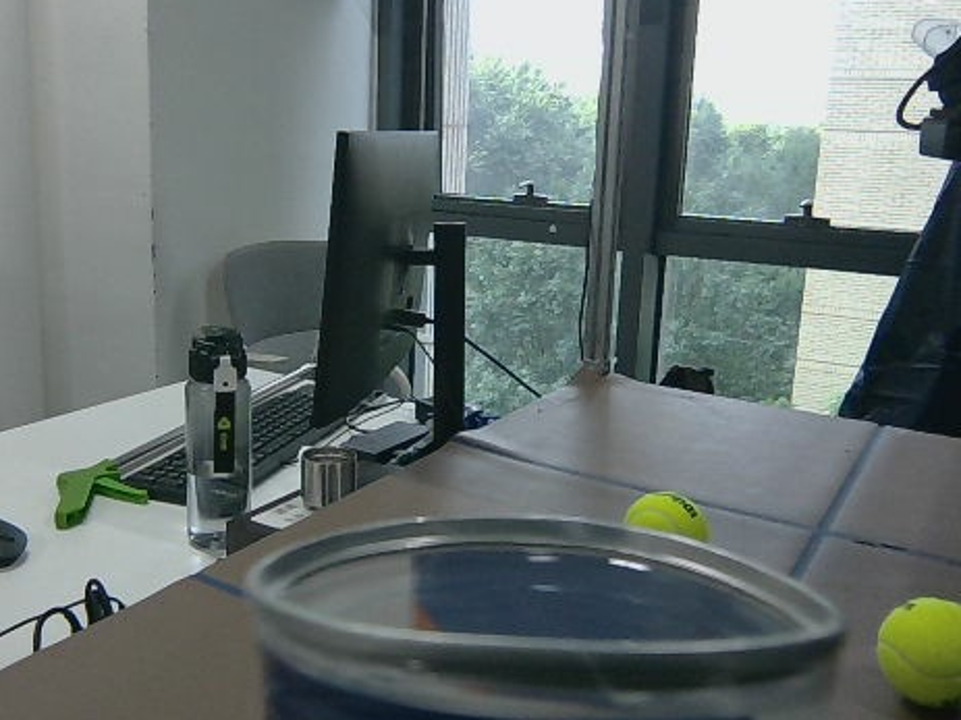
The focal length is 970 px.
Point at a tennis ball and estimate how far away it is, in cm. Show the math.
Location: (935, 646)
Endpoints: (935, 598), (935, 706)
Apparent size = 706 - 598 = 108 px
True size ≈ 6.6 cm
Depth = focal length × true size / apparent size = 970 × 6.6 / 108 = 59.3 cm
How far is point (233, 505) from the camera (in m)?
1.024
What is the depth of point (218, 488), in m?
1.015
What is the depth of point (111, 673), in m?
0.625
